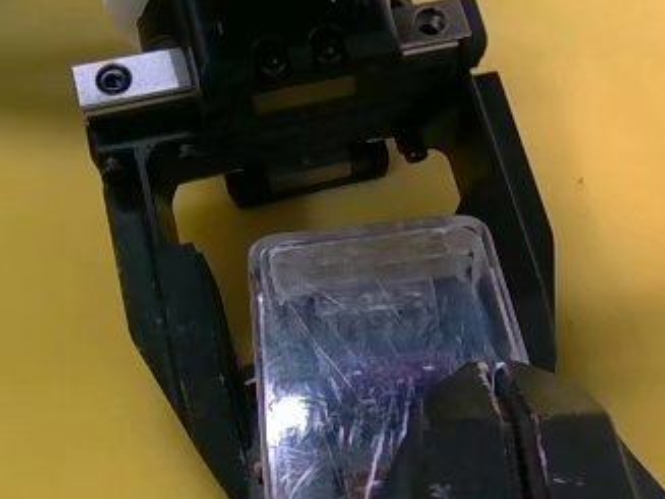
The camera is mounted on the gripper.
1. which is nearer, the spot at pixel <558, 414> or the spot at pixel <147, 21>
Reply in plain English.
the spot at pixel <558, 414>
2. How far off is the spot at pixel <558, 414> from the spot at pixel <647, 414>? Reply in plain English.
8.0 cm
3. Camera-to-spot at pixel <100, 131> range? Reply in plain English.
14.9 cm or so.
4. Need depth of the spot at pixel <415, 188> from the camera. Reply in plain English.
The spot at pixel <415, 188> sits about 18.7 cm away.
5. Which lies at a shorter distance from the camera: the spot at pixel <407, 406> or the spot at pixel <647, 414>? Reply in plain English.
The spot at pixel <407, 406>.
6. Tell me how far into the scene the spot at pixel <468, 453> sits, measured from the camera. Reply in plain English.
The camera is 6.9 cm from the spot at pixel <468, 453>.
